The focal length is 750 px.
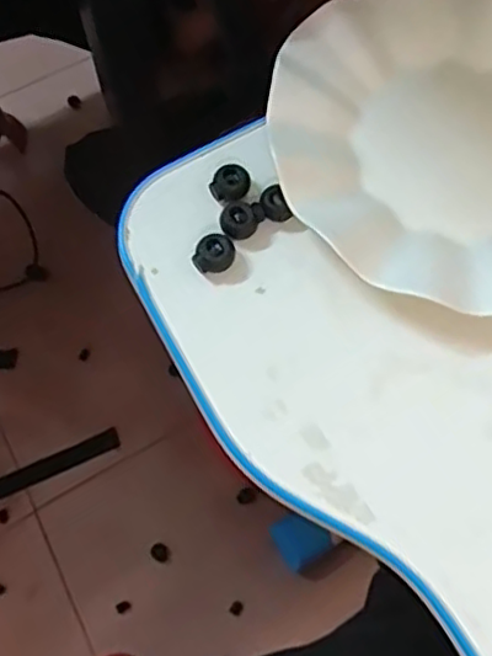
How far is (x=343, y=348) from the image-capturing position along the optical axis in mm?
335

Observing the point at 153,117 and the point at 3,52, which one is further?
the point at 3,52

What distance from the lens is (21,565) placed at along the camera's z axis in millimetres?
931

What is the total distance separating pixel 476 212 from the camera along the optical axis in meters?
0.35

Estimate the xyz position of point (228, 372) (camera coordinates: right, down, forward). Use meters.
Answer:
(-0.008, 0.018, 0.334)

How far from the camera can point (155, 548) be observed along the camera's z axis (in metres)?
0.94

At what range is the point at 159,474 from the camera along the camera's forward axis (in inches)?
38.07

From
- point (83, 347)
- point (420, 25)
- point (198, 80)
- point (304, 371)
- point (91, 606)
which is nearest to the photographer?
point (304, 371)

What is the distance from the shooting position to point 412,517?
313 mm

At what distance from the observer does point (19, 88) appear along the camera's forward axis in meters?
1.17

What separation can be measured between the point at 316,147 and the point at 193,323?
10.3 cm

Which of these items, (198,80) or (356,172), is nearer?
(356,172)

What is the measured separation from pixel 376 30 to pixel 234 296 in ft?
0.53

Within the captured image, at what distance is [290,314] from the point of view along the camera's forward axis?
1.113 ft

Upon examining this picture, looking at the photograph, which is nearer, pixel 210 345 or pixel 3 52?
pixel 210 345

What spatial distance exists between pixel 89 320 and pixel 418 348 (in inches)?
29.30

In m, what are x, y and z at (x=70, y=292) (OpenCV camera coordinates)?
(-0.243, -0.051, 1.032)

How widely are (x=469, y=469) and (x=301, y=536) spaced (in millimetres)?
614

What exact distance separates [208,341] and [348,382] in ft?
0.21

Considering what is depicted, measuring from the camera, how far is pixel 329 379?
1.082 feet

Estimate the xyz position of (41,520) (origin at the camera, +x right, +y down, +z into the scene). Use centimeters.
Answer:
(-25.0, 22.9, 94.9)

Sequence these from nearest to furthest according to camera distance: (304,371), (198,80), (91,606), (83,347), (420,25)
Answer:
(304,371) → (420,25) → (198,80) → (91,606) → (83,347)

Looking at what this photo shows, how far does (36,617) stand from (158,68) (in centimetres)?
65.9
